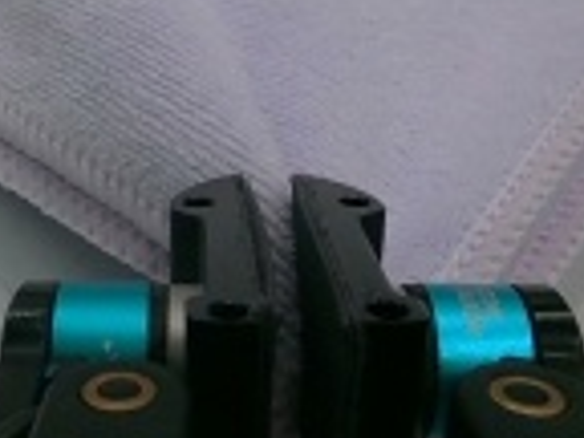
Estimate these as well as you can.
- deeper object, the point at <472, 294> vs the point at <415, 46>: point at <415, 46>
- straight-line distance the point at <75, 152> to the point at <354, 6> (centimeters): 7
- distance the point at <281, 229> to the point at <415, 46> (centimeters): 7
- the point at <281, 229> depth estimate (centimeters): 11
